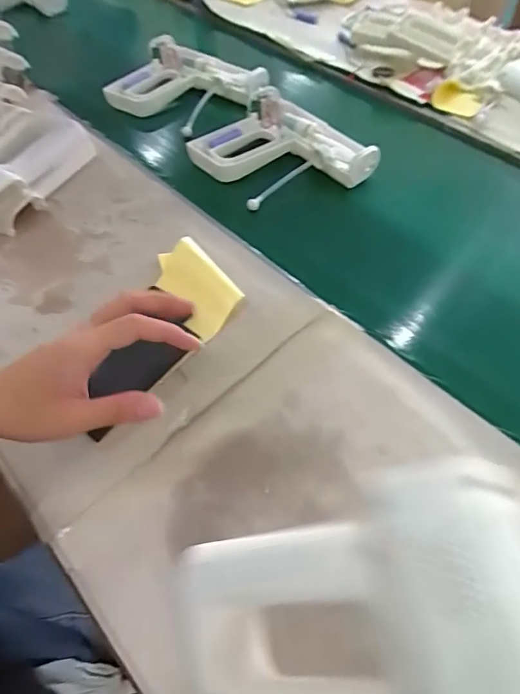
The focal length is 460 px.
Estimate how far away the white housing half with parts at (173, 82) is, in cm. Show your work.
Edge pixels: (103, 92), (268, 75)
Real size ~ 27.3 cm
Size in the image = sqrt((268 - 103)**2 + (92 - 75)**2) = 166 px
Distance from the camera = focal length * real size / size in the image = 460 * 27.3 / 166 = 75.7 cm
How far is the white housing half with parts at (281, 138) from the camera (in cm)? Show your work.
Edge pixels: (186, 143), (380, 158)
Real size ~ 27.2 cm
Size in the image = sqrt((380 - 186)**2 + (158 - 143)**2) = 195 px
Distance from the camera = focal length * real size / size in the image = 460 * 27.2 / 195 = 64.2 cm
